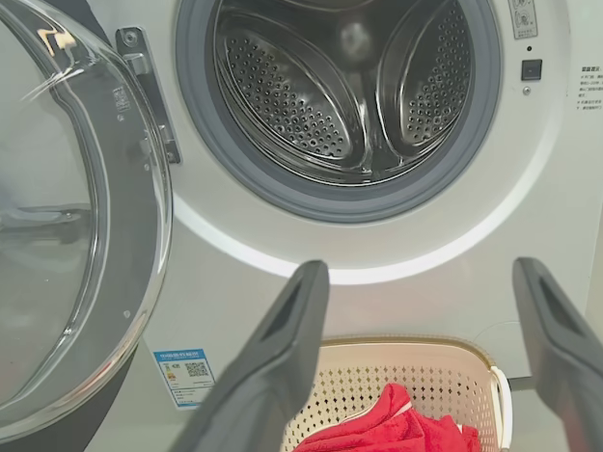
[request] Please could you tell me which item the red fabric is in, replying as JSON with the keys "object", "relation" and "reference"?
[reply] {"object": "red fabric", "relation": "in", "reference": "perforated basket"}
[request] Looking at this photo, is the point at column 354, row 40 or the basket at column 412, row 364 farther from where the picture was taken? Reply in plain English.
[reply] The point at column 354, row 40.
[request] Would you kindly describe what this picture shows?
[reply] A gripper with two grey fingers faces a white front-loading machine with its round door open, and a perforated basket holding red fabric sits below.
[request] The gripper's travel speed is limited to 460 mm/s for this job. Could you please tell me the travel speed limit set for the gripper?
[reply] The gripper's travel speed limit is 460 mm/s.
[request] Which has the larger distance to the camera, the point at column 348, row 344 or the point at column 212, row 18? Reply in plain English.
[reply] The point at column 348, row 344 is more distant.
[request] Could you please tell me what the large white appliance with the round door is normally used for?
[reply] It is normally used for washing clothes.
